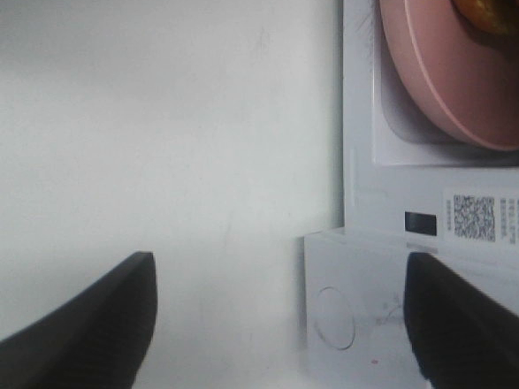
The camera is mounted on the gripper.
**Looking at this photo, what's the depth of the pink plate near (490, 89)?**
30.7 centimetres

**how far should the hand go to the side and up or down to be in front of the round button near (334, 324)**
Right by 3.3 centimetres, then down by 11.0 centimetres

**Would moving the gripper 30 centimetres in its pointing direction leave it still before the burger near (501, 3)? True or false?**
False

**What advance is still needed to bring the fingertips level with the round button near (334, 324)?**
11.3 centimetres

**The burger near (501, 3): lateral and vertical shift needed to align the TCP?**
Right by 14.8 centimetres, then up by 6.9 centimetres

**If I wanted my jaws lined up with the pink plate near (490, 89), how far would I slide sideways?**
Right by 14.7 centimetres

